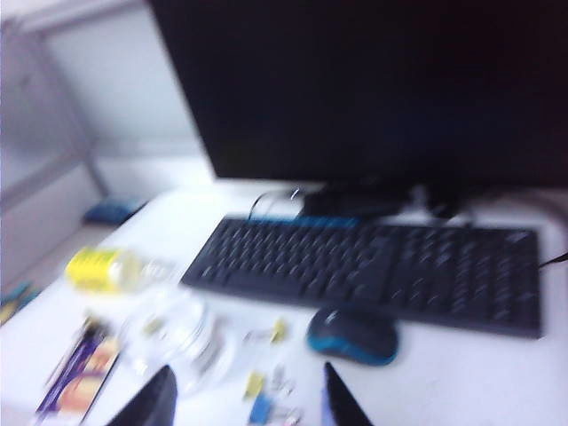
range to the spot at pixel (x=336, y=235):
542 mm
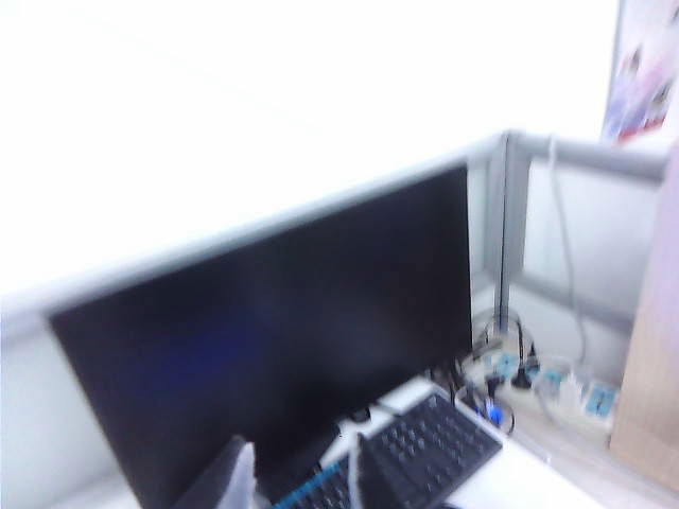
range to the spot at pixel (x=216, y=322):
534 mm
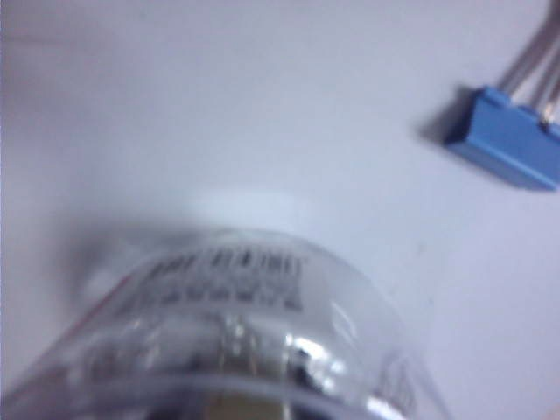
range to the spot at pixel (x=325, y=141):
101 mm
